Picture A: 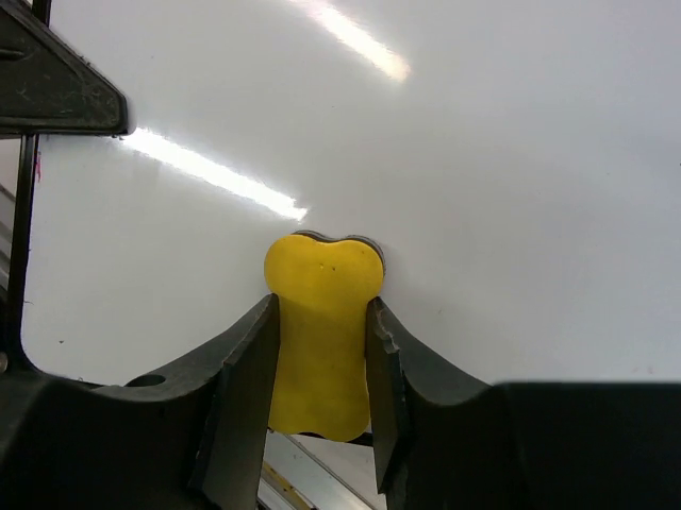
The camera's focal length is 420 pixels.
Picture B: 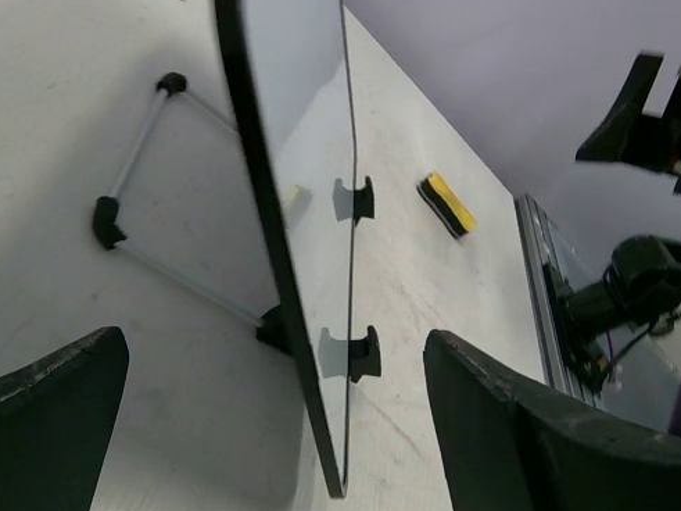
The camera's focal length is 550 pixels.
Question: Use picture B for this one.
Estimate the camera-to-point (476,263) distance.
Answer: 60 cm

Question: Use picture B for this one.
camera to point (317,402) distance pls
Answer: 18 cm

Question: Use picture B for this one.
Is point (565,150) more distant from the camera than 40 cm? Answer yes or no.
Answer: yes

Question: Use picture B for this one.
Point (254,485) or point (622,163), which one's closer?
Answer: point (254,485)

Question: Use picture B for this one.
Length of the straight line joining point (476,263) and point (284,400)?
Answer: 37 cm

